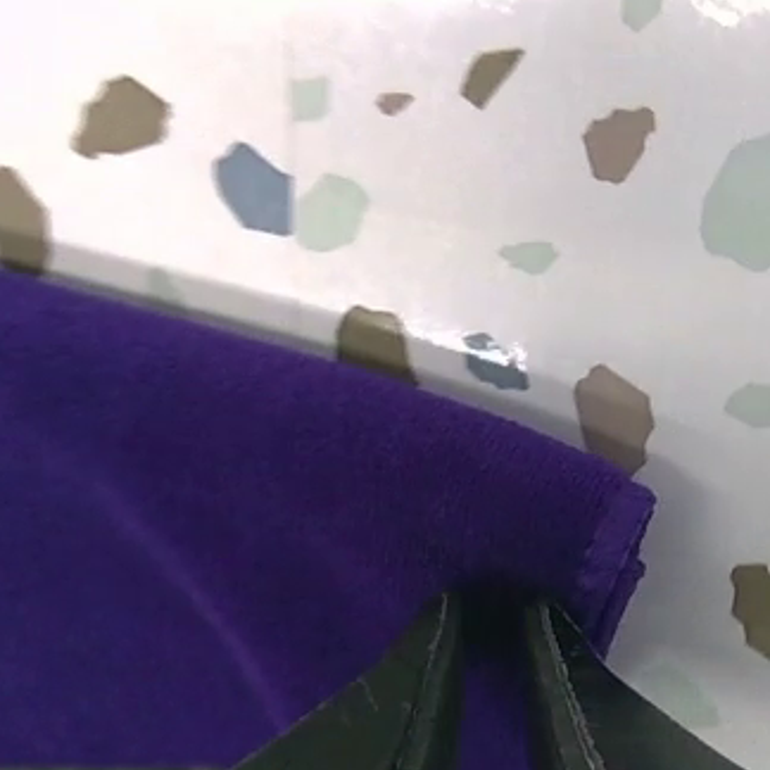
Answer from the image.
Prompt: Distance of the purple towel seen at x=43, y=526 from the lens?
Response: around 17.5 centimeters

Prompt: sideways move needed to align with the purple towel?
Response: 8.4 centimeters to the left

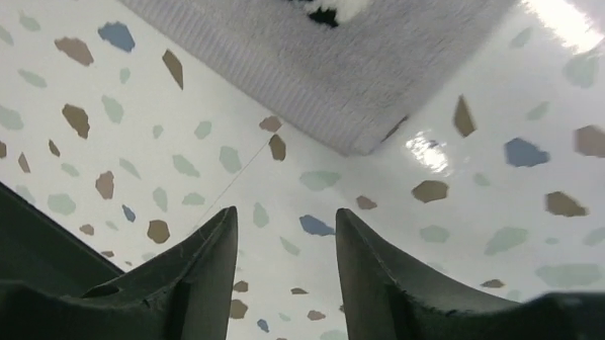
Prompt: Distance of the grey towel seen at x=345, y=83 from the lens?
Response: around 17.2 centimeters

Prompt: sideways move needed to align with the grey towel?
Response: 2.6 centimeters to the right

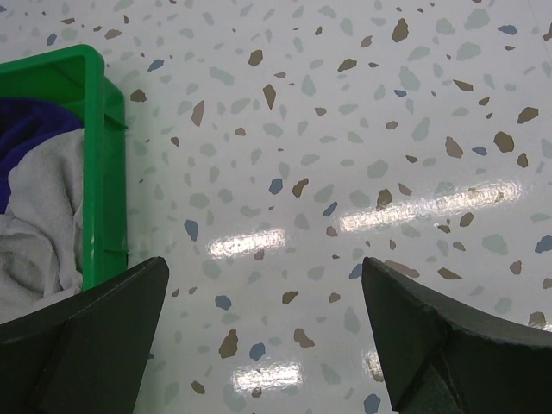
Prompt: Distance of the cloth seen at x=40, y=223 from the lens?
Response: around 29.2 centimeters

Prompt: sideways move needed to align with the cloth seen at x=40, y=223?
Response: 20.2 centimeters to the left

